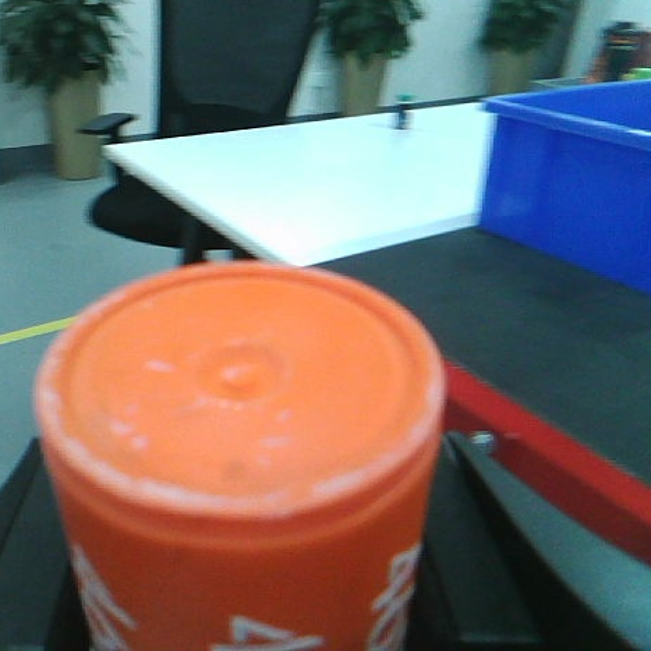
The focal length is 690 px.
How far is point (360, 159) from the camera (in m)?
1.294
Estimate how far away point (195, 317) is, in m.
0.086
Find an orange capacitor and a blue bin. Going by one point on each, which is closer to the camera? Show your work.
Orange capacitor: at (240, 442), depth ≈ 7.0 cm
Blue bin: at (593, 177), depth ≈ 75.7 cm
Depths: 7.0 < 75.7
Closer to the camera: orange capacitor
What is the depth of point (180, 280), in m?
0.091
